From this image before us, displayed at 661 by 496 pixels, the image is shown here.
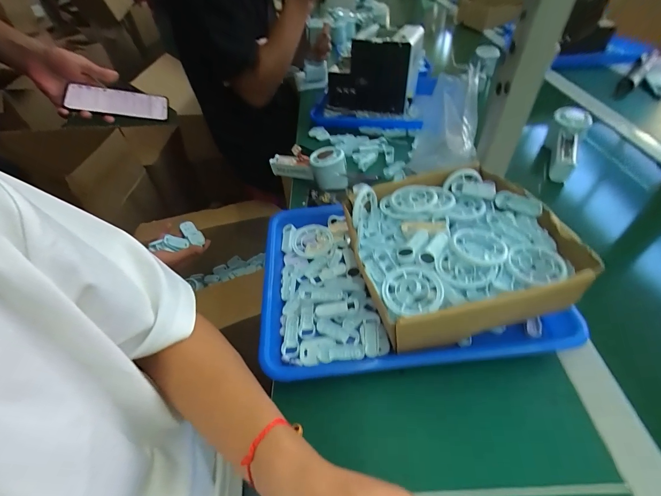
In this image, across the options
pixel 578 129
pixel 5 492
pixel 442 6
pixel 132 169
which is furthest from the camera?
pixel 442 6

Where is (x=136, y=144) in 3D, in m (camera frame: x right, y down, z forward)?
(-0.737, -0.393, 1.210)

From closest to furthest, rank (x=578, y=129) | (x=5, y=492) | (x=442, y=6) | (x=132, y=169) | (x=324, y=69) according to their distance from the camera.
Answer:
(x=5, y=492), (x=578, y=129), (x=324, y=69), (x=132, y=169), (x=442, y=6)

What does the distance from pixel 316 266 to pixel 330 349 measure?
0.119 metres

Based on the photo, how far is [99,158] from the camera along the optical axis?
1164 mm

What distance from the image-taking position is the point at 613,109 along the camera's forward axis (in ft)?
2.282

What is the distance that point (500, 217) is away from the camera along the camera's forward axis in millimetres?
371

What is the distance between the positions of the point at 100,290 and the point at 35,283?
0.131ft

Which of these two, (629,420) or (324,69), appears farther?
(324,69)

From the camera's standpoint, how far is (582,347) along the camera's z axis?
0.310m

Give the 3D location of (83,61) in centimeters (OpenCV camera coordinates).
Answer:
(-42.0, -31.7, 54.0)

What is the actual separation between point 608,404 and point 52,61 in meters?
0.897

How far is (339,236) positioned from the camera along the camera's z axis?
0.456 metres

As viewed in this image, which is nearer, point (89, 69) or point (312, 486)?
point (312, 486)

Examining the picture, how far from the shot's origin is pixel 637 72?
0.702 m

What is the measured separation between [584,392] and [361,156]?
0.479 m

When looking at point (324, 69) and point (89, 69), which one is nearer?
point (89, 69)

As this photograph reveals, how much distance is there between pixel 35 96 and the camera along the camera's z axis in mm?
1383

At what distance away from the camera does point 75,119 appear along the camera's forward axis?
3.541 ft

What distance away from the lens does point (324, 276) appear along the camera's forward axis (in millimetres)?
411

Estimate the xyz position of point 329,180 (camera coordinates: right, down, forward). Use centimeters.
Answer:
(-0.1, -10.9, 51.9)

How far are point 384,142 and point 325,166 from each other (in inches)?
7.18

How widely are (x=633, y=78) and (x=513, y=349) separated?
783 mm
